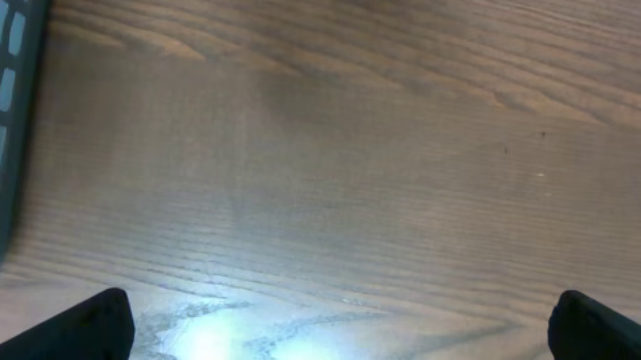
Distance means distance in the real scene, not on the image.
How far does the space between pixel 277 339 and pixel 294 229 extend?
0.281 feet

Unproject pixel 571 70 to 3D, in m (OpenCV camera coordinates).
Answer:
(0.222, -0.097, 0.369)

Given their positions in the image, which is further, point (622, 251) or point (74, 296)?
point (622, 251)

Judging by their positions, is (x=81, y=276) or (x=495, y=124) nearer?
(x=81, y=276)

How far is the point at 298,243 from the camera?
346 mm

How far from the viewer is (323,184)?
13.72 inches

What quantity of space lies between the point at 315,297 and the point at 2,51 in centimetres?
26.4

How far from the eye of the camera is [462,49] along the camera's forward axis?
360mm

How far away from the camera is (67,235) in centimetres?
33.1

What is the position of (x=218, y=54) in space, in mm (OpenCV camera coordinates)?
(-80, -98, 341)

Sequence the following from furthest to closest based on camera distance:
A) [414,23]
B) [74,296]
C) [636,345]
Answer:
[414,23], [74,296], [636,345]

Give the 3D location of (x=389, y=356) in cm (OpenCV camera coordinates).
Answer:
(5.5, 14.1, 35.3)

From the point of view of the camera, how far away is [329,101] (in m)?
0.349

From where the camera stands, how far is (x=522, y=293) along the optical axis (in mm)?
363

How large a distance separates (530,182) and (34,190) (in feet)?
1.282

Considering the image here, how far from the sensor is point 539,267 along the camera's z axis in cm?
36.5

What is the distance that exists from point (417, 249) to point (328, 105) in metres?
0.137

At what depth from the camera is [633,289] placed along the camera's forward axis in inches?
14.67

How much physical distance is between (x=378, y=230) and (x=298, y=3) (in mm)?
194

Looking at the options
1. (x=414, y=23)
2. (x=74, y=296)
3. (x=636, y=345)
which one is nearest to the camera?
(x=636, y=345)

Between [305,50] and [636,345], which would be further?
[305,50]

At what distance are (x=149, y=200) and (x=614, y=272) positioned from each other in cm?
39.3

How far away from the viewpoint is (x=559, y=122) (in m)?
0.368
